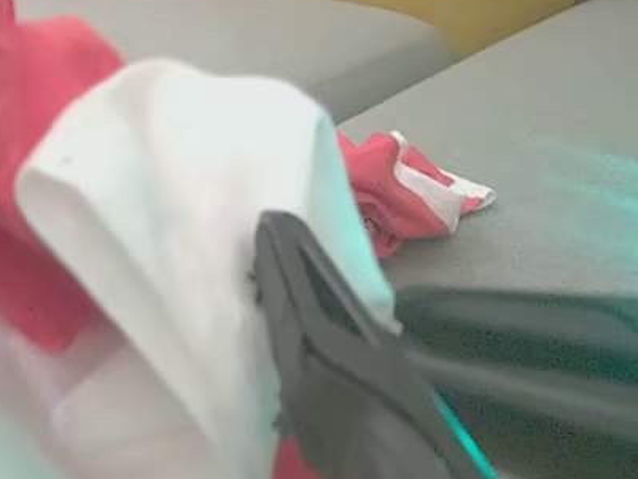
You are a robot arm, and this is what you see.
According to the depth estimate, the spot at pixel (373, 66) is 107.2 centimetres from the camera.
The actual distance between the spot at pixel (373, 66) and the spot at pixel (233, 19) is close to 22.5 centimetres.
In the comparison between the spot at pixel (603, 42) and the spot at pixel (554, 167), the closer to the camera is the spot at pixel (554, 167).
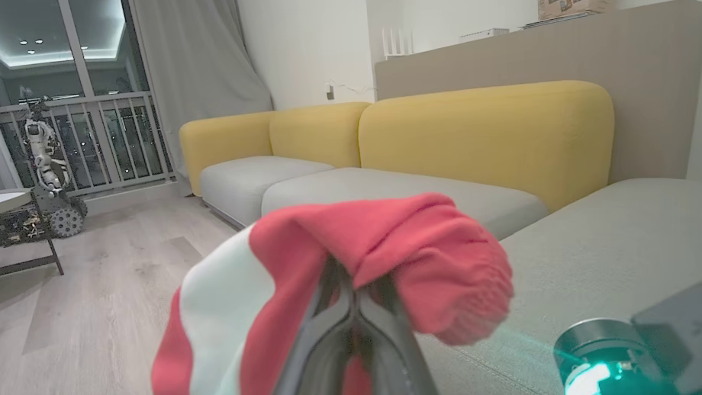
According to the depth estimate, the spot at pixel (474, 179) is 149.1 centimetres from the camera.
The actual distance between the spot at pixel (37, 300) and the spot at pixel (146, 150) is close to 228.1 centimetres.
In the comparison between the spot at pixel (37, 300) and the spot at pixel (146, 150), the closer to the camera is the spot at pixel (37, 300).
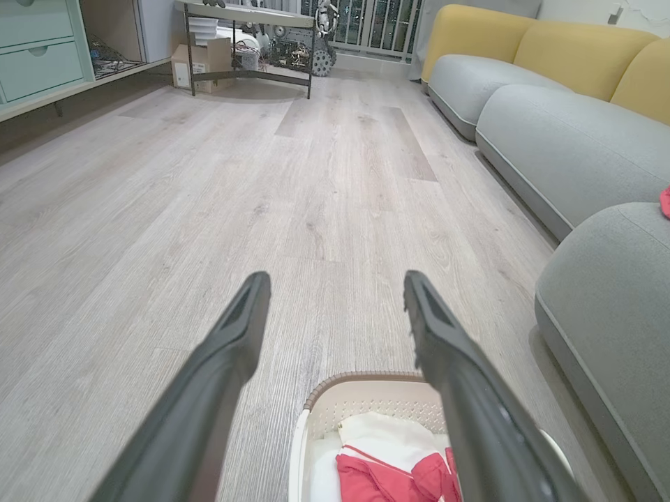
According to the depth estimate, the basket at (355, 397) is 47.6 centimetres from the camera.
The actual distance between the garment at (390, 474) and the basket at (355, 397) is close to 10.4 centimetres.
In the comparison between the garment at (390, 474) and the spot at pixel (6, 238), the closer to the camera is the garment at (390, 474).
